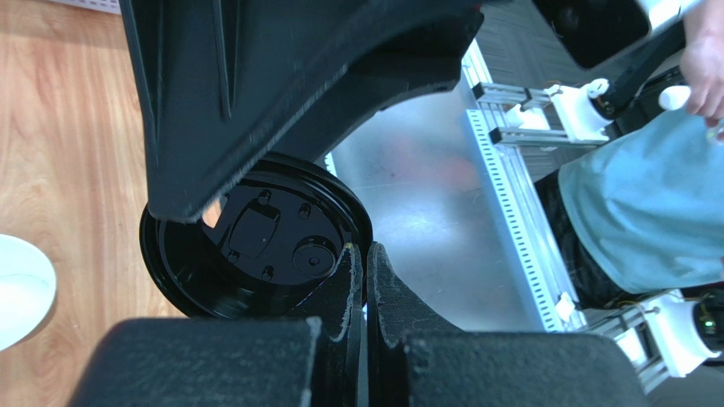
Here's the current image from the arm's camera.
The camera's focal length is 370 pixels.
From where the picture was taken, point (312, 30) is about 97mm away.
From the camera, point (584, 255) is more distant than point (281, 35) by 815mm.
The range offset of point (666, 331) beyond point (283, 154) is 619mm.
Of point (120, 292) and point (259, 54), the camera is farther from point (120, 292).
